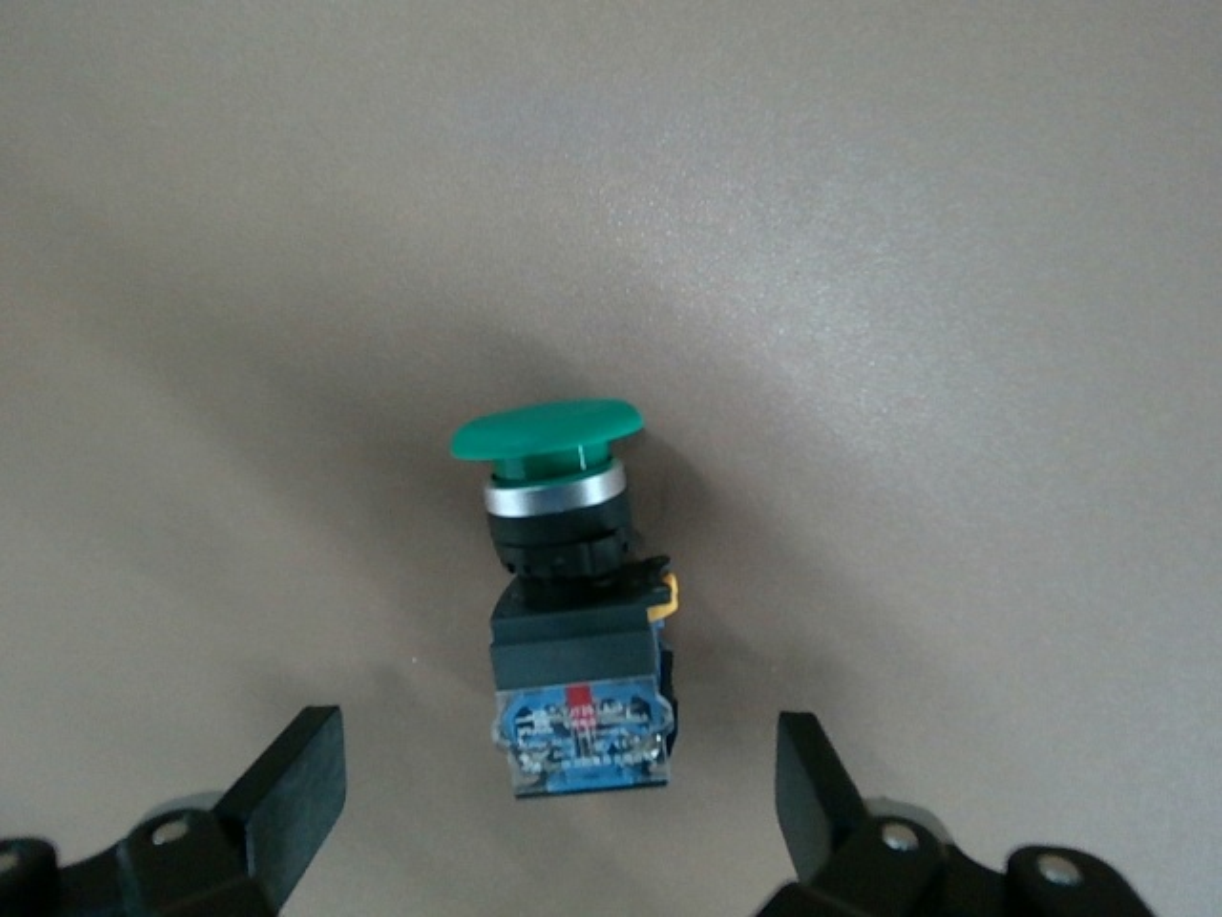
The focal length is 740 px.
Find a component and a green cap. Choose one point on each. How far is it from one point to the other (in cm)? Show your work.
Component: pixel (587, 707), depth ≈ 14.6 cm
Green cap: pixel (548, 440), depth ≈ 13.5 cm
Difference across the image ≈ 5.3 cm
Depth difference = 14.6 − 13.5 = 1.1 cm
Distance = √(difference across the image² + depth difference²) = √(5.3² + 1.1²) = 5.4 cm
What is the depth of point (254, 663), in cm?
17.9
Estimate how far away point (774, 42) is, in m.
0.151
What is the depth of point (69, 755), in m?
0.187
